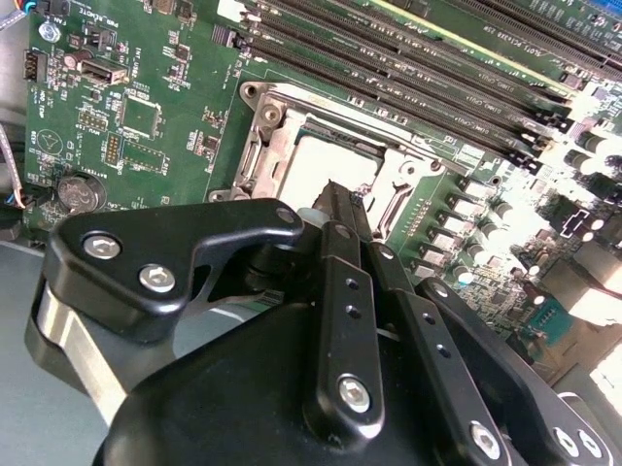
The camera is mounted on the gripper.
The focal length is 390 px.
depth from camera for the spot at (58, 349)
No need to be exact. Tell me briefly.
From the viewpoint of this photo, the spot at (58, 349) is 0.08 meters away.
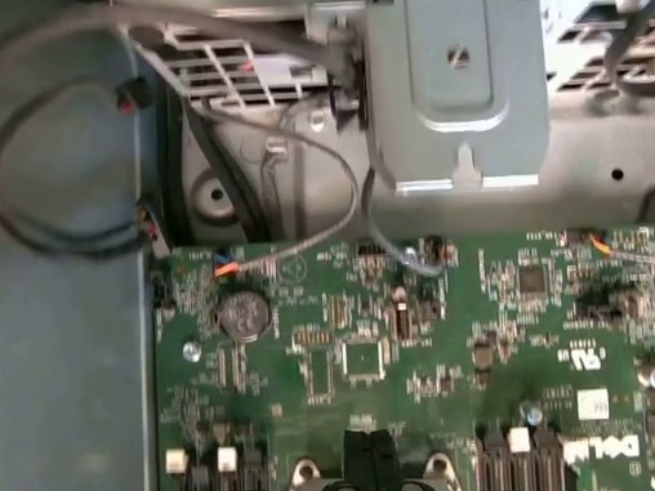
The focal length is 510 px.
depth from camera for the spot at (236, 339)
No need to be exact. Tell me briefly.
From the viewpoint of this photo, the spot at (236, 339) is 0.21 meters away.
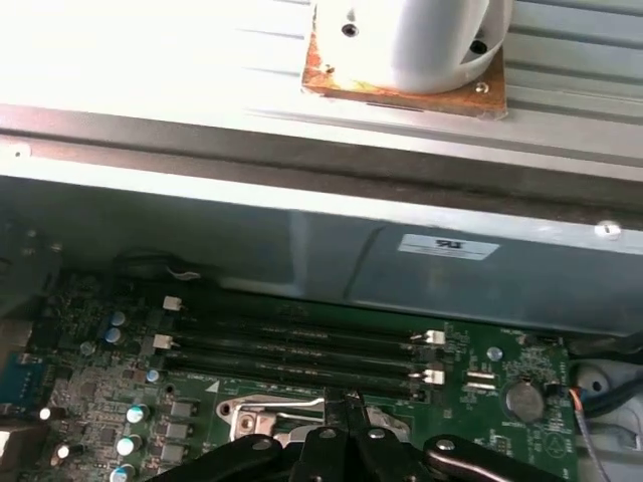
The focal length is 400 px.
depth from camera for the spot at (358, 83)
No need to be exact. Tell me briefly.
From the viewpoint of this photo, the spot at (358, 83) is 0.30 meters away.
